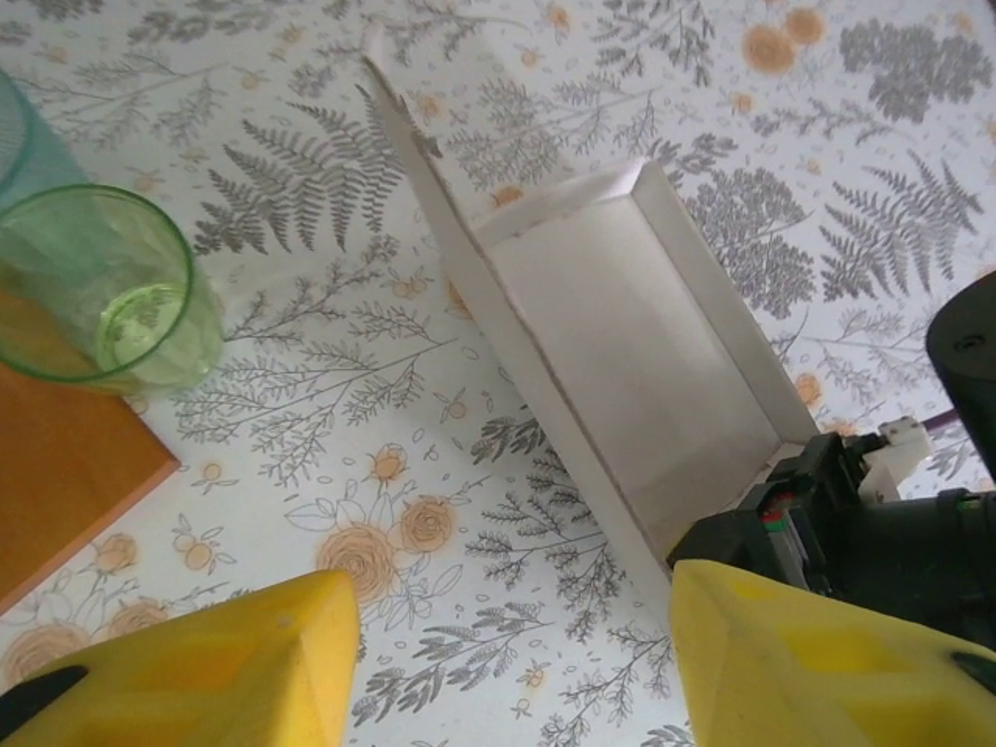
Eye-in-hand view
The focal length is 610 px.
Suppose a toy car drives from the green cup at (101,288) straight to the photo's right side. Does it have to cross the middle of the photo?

yes

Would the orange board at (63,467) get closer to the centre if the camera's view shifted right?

no

